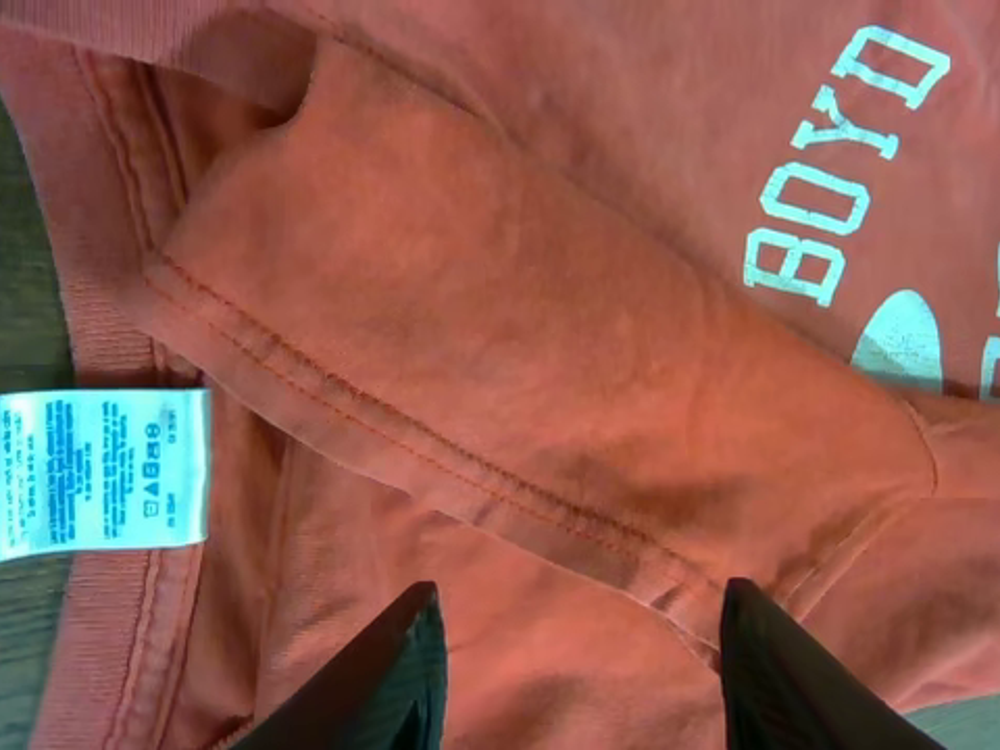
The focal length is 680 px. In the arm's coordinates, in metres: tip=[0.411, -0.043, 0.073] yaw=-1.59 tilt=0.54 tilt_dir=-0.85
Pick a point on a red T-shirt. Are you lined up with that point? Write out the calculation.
Red T-shirt: pixel (542, 271)
Where the gripper would land: (462, 486)
Offset right in the image ~ 0.021 m
Offset up in the image ~ 0.051 m
Image right, in the arm's axes = (cos(yaw), sin(yaw)) = (cos(-1.59), sin(-1.59)) = (-0.019, -1.000)
Image up, in the arm's axes = (-sin(yaw), cos(yaw)) = (1.000, -0.019)
Move = offset right * image right + offset up * image up = 0.021 * (-0.019, -1.000) + 0.051 * (1.000, -0.019) = (0.051, -0.022) m
Goal = tip + move = (0.411, -0.043) + (0.051, -0.022) = (0.462, -0.065) m
Distance to move = sqrt(0.051**2 + (-0.022)**2) = 0.056 m
Lined up (within 0.02 m)? 0.056 >= 0.02, so no
